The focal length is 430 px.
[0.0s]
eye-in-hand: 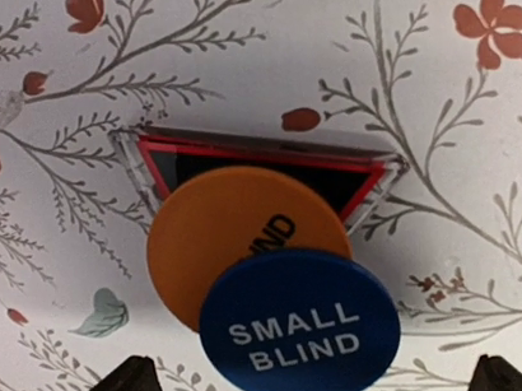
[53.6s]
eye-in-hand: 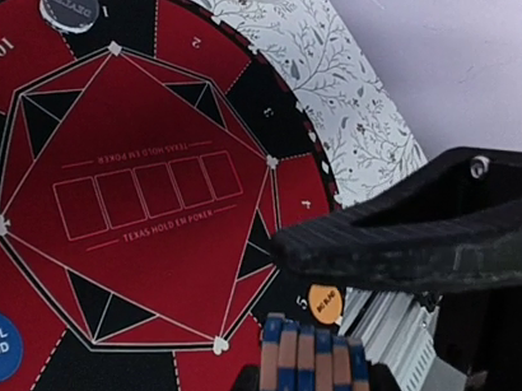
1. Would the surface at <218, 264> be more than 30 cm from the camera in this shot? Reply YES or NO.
YES
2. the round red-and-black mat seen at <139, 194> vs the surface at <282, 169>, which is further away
The surface at <282, 169> is the farther one.
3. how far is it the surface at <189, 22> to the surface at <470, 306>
Roughly 44.1 cm in a straight line.
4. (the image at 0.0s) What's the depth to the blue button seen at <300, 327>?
About 9.8 cm.
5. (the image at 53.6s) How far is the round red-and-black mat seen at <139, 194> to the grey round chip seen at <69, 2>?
About 20.0 cm apart.
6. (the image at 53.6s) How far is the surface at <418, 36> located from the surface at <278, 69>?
Best guess: 32.1 cm.
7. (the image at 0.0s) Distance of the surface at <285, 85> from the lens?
9.6 cm from the camera.
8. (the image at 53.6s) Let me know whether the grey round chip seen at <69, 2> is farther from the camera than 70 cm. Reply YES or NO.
NO
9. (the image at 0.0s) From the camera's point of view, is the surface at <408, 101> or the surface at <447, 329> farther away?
The surface at <447, 329> is the farther one.
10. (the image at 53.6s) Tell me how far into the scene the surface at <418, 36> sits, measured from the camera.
The depth is 69.7 cm.
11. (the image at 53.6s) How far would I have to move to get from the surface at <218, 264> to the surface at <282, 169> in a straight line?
About 14.5 cm apart.
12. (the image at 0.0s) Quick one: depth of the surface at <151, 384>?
Maybe 9.8 cm.
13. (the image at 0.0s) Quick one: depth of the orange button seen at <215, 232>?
I'd say 9.6 cm.
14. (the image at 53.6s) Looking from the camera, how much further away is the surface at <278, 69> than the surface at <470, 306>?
42.2 cm behind.
